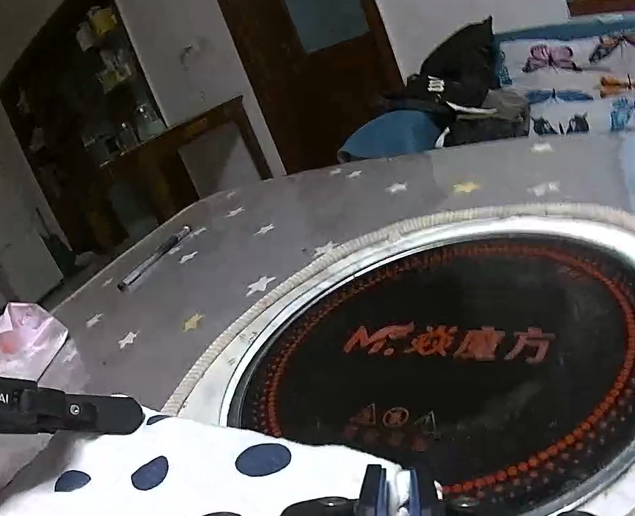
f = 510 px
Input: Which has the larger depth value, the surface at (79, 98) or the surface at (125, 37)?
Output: the surface at (79, 98)
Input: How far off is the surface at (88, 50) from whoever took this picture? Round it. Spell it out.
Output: three hundred twenty-seven centimetres
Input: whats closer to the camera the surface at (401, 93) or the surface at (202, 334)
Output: the surface at (202, 334)
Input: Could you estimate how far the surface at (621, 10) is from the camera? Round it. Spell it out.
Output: one hundred sixty-six centimetres
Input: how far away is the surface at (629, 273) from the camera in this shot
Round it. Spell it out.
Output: twenty-three centimetres
